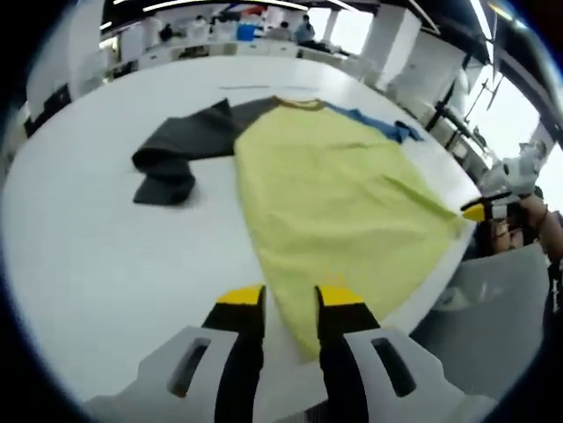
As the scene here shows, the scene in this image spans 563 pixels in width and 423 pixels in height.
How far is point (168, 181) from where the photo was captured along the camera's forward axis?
19.0 centimetres

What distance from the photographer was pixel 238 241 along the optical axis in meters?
0.170

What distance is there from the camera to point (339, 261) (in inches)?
6.83

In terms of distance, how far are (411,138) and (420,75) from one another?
4.197 m

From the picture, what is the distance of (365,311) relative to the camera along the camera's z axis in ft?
0.253

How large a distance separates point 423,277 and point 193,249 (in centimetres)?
26.0

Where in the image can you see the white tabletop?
(106,247)

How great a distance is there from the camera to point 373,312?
5.75 inches

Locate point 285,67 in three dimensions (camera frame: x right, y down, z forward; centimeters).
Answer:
(-1.3, -57.8, 60.2)

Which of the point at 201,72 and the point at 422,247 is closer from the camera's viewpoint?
the point at 422,247

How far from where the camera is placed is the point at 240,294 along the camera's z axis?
9.6 cm

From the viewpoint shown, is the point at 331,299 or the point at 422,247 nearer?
the point at 331,299

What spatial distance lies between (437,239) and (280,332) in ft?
0.846

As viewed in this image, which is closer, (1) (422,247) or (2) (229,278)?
(2) (229,278)

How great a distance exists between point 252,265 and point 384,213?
17.7cm

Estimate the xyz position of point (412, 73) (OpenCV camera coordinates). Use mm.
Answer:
(2719, -2994, 2601)

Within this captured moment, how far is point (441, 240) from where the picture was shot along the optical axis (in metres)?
0.218

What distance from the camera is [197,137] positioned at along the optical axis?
242mm
